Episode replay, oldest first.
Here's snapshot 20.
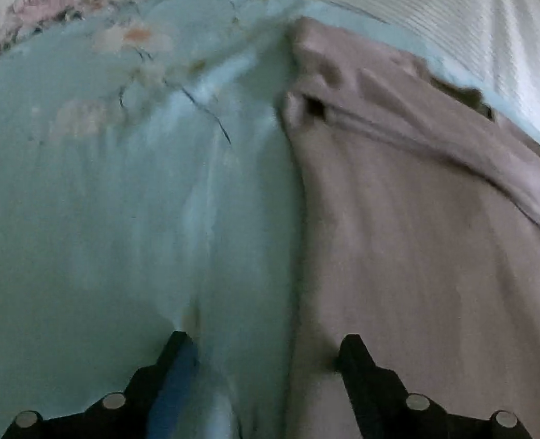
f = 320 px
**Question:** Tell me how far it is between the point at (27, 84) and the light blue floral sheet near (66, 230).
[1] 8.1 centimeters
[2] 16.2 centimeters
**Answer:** 2

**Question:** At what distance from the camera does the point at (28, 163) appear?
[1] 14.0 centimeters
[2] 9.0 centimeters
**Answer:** 1

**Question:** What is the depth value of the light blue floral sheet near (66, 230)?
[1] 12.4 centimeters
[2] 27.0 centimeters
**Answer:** 1

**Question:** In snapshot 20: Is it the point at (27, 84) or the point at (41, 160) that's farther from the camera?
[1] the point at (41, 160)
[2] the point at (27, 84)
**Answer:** 2

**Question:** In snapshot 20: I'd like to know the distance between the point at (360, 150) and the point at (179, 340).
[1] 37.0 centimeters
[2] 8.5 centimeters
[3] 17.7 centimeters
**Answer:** 3

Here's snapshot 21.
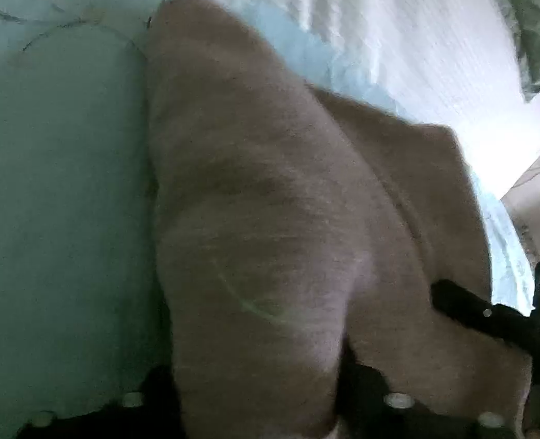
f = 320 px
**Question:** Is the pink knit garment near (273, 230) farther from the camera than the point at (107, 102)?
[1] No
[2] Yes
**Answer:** 1

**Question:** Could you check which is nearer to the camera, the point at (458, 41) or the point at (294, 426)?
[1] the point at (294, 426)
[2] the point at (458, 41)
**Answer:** 1

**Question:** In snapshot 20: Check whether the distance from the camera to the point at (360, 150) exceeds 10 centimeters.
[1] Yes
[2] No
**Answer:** 1

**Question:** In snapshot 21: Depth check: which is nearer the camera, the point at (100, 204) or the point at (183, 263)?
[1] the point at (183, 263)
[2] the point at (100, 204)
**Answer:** 1

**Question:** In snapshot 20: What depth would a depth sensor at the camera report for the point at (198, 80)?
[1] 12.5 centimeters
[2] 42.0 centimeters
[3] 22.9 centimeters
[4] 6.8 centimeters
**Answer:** 3

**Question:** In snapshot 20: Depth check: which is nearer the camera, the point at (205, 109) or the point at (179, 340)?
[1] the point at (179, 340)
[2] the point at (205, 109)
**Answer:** 1

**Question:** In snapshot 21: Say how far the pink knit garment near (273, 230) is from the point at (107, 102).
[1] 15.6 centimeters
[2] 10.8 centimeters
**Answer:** 2

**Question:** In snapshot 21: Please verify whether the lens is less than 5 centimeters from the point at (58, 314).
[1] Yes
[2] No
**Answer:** 2

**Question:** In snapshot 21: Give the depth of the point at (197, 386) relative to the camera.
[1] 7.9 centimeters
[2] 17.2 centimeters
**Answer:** 1

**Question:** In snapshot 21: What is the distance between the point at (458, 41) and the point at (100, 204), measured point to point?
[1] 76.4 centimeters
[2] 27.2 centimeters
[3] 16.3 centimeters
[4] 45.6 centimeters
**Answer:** 4

